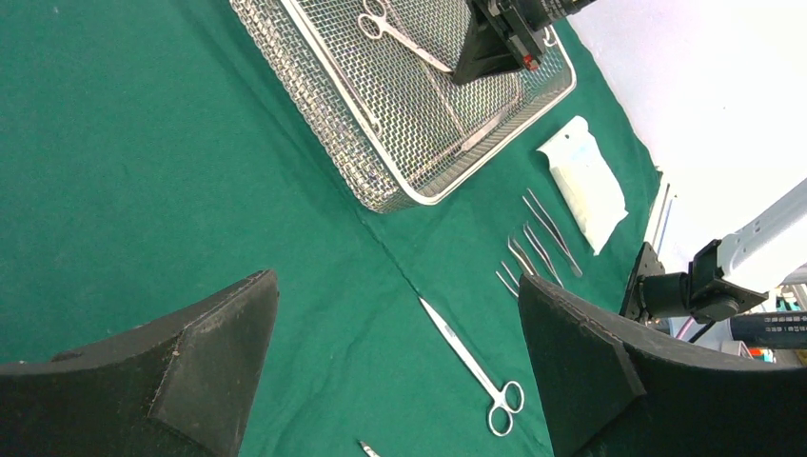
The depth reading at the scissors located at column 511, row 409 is 40 cm.
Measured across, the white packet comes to 7 cm.
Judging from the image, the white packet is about 15 cm long.
